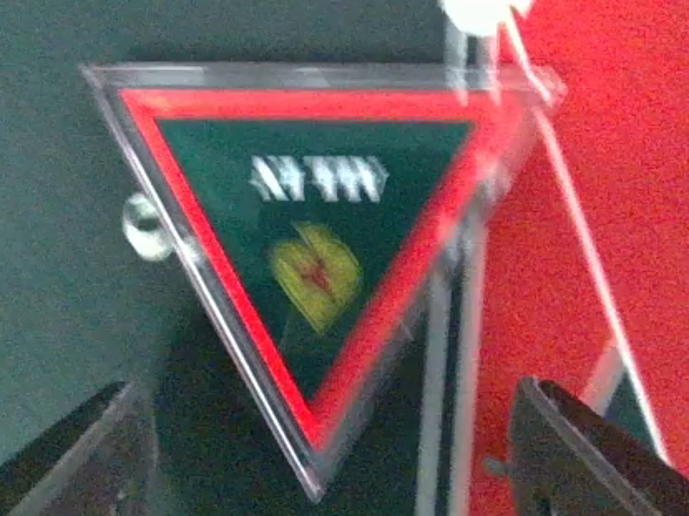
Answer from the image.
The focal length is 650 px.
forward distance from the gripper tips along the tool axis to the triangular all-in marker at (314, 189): 1.8 cm.
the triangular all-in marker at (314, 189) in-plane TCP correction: Left by 0.3 cm / up by 2.9 cm.
